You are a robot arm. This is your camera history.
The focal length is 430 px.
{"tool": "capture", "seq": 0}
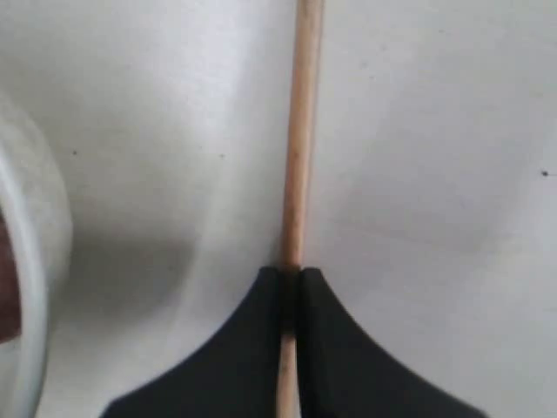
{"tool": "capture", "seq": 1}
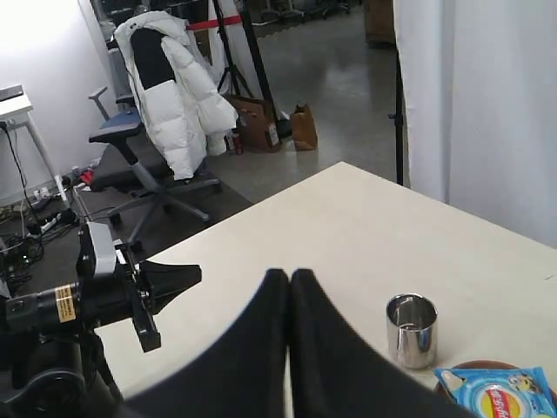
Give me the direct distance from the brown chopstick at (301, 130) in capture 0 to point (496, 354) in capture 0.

89 mm

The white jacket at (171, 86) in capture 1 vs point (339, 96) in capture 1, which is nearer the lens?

the white jacket at (171, 86) in capture 1

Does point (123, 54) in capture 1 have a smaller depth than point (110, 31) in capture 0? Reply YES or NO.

NO

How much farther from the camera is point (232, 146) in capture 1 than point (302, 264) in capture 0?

2989 mm

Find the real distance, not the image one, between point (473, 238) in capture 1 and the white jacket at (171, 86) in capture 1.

1551 mm

